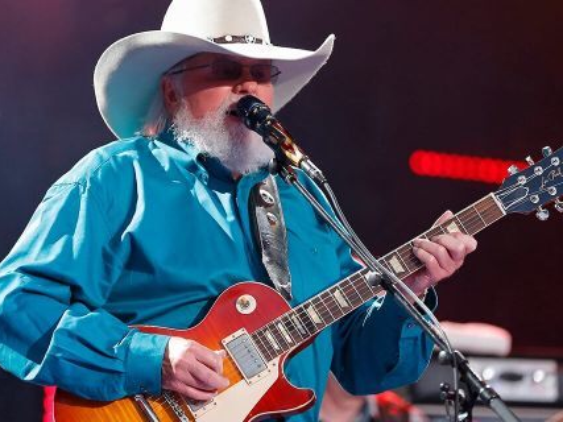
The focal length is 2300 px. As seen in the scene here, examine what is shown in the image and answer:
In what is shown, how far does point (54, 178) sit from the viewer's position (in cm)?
917

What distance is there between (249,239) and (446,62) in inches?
223

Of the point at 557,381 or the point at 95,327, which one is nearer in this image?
the point at 95,327

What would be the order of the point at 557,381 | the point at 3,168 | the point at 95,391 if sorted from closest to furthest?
the point at 95,391 → the point at 3,168 → the point at 557,381

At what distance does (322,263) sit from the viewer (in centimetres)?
632

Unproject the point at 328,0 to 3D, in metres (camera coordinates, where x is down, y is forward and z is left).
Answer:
(-0.98, 10.76, -0.22)

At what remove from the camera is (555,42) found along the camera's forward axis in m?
12.1

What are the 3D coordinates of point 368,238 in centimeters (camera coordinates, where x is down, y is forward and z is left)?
(13, 1098, -41)

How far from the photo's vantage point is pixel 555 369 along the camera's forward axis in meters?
11.2

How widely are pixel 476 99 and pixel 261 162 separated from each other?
565cm

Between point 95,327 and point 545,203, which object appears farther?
point 545,203

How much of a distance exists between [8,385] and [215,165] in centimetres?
290

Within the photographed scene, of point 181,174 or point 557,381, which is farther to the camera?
point 557,381

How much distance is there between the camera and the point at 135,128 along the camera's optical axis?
6.87 meters

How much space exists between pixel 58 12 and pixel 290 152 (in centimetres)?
423

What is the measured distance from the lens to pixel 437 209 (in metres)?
11.6

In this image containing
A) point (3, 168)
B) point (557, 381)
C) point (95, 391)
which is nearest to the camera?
point (95, 391)

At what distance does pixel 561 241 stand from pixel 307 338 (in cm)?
655

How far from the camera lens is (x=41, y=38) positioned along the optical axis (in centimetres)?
929

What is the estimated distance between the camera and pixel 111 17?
9.58 metres

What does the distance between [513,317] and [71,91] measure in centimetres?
344

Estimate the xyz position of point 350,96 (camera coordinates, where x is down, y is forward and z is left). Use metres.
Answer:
(-0.54, 10.96, -0.33)

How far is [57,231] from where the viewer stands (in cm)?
556
